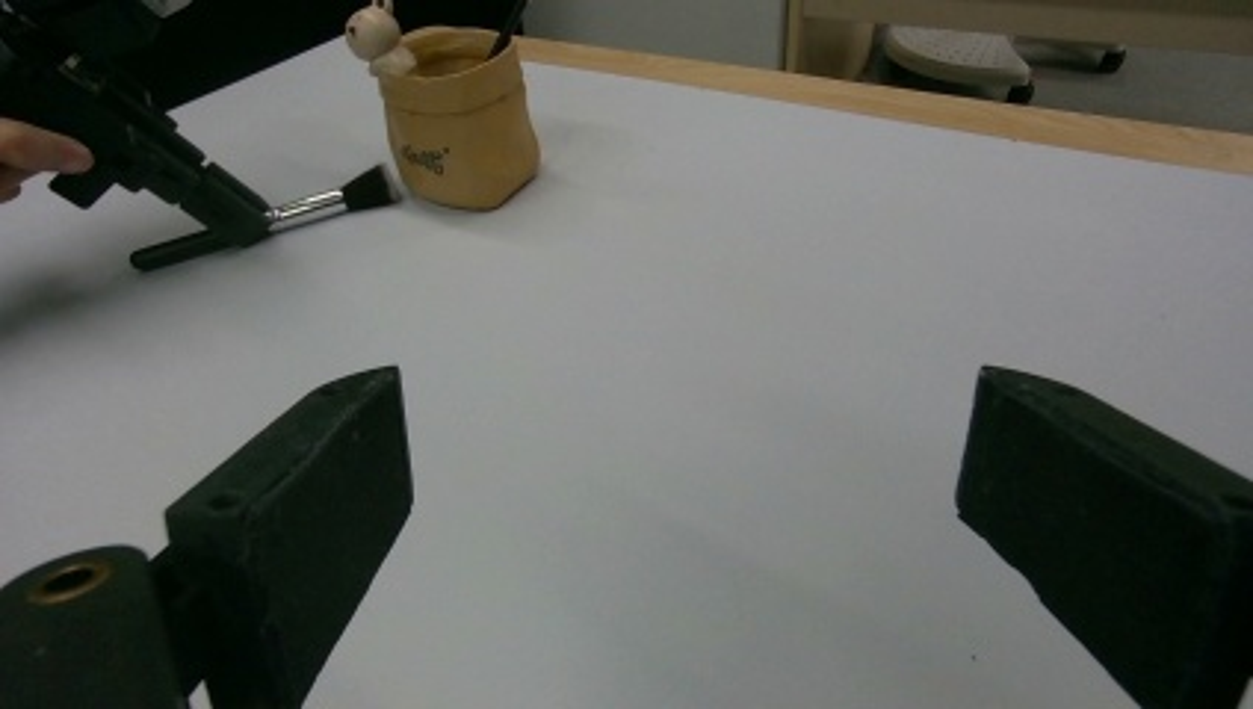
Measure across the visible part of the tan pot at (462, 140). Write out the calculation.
True size ≈ 7.7 cm
Opposite edges: (387, 134), (523, 103)
Apparent size = √((523 − 387)² + (134 − 103)²) = 139 px
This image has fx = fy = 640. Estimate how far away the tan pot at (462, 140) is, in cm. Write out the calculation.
Depth = focal length × true size ÷ apparent size = 640 × 7.7 ÷ 139 = 35.5 cm
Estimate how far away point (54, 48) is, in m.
0.28
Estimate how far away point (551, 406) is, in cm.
25.3
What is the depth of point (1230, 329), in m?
0.25
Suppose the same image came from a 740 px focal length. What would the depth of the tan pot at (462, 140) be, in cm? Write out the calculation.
Depth = focal length × true size ÷ apparent size = 740 × 7.7 ÷ 139 = 41.0 cm
